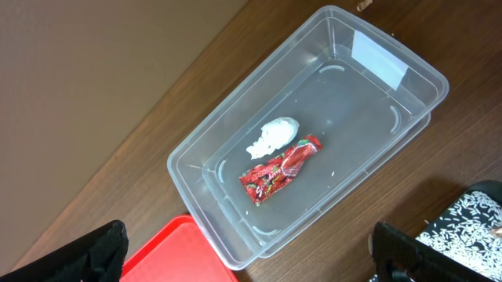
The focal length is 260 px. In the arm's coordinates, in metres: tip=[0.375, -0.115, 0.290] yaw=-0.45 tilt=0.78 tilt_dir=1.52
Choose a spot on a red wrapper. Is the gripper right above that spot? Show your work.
Red wrapper: at (271, 175)
Going straight down, the gripper lands at: (324, 218)
Error right in the image ≈ -0.074 m
Error up in the image ≈ 0.062 m
Image right, in the arm's axes = (cos(yaw), sin(yaw)) = (cos(-0.45), sin(-0.45)) = (0.900, -0.435)
Image up, in the arm's axes = (-sin(yaw), cos(yaw)) = (0.435, 0.900)
Move = error right × image right + error up × image up = -0.074 × (0.900, -0.435) + 0.062 × (0.435, 0.900) = (-0.040, 0.088) m
Goal = tip + move = (0.375, -0.115) + (-0.040, 0.088) = (0.335, -0.027) m
Distance to move = √((-0.040)² + 0.088²) = 0.097 m
Lined up (within 0.02 m)? 0.097 ≥ 0.02, so no
